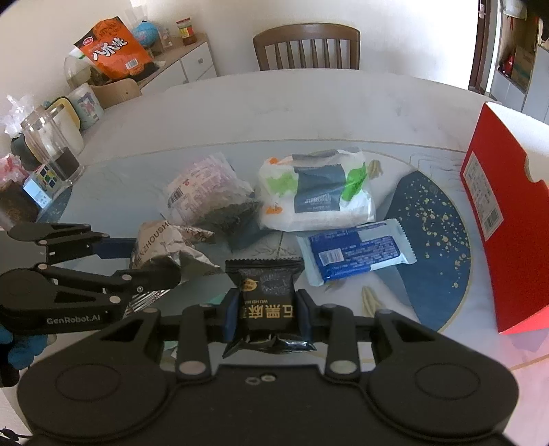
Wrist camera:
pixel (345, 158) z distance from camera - 23.0 centimetres
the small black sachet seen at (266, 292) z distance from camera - 14.0 centimetres
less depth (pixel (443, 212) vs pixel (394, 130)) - pixel (443, 212)
